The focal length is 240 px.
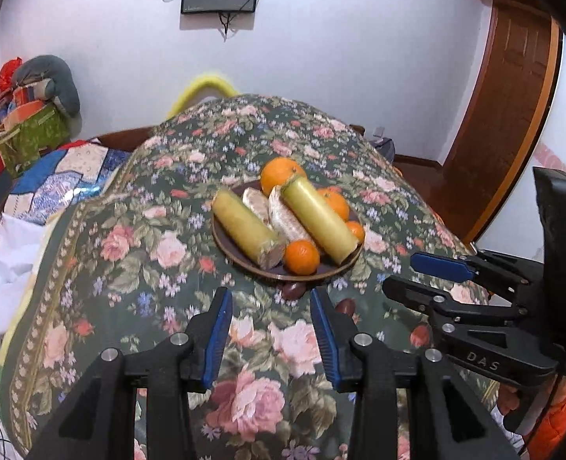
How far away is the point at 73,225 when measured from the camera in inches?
10.25

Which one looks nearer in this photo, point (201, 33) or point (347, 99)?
point (201, 33)

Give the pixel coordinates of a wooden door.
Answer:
(508,117)

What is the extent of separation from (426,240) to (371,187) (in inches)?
5.84

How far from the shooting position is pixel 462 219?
59.35 inches

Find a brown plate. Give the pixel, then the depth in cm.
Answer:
[251, 268], 23.6 cm

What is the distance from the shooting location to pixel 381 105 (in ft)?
4.908

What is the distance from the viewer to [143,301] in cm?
19.5

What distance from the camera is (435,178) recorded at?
1901 mm

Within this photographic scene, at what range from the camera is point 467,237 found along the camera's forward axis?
3.699 ft

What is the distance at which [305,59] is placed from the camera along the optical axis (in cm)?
117.9

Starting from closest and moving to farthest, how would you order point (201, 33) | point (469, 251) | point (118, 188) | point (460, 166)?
point (469, 251)
point (118, 188)
point (201, 33)
point (460, 166)

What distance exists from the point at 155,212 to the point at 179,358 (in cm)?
25.0

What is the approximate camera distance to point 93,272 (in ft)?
0.663

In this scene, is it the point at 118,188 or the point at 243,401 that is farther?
the point at 118,188

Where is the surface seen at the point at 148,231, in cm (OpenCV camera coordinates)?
(-15.3, 0.2, 24.7)

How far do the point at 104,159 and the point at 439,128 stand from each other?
2409mm

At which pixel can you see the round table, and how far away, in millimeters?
(115,254), 216 millimeters

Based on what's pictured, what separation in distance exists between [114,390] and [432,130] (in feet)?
7.788

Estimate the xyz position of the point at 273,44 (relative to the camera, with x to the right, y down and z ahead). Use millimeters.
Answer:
(-39, -1059, 1079)
